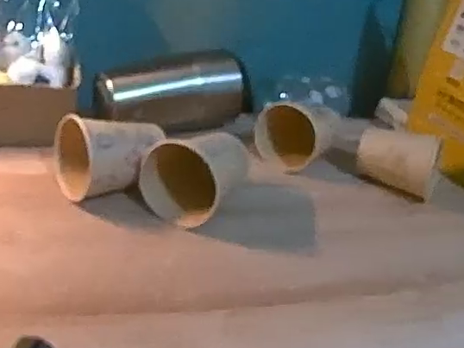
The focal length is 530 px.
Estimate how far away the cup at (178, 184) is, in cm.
44.0
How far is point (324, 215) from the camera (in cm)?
48.7
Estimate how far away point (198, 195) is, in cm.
44.6
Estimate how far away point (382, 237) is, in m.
0.474
